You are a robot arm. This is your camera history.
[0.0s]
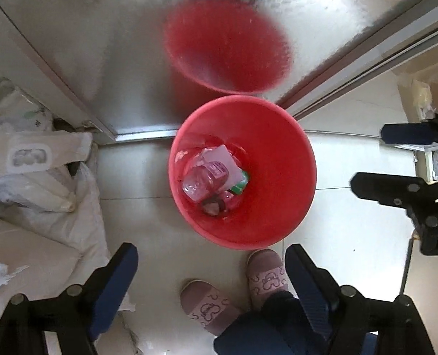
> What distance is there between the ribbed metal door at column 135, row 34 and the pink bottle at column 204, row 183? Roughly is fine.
about 0.28 m
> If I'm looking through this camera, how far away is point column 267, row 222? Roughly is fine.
about 0.34 m
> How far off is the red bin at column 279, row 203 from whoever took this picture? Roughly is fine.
about 0.34 m
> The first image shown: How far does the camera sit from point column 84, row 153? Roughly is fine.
about 0.35 m
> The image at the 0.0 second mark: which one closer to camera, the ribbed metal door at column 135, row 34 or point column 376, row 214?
the ribbed metal door at column 135, row 34
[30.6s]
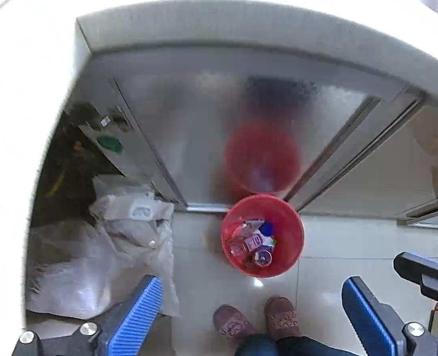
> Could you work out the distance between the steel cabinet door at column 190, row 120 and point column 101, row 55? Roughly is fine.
about 0.16 m
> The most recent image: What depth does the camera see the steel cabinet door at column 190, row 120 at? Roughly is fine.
about 0.34 m
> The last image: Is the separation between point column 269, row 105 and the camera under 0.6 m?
yep
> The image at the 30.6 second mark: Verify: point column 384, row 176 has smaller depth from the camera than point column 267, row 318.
yep
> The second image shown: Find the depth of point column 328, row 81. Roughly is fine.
about 0.22 m
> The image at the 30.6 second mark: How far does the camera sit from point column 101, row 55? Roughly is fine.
about 0.21 m
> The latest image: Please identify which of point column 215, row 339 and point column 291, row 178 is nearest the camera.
point column 291, row 178
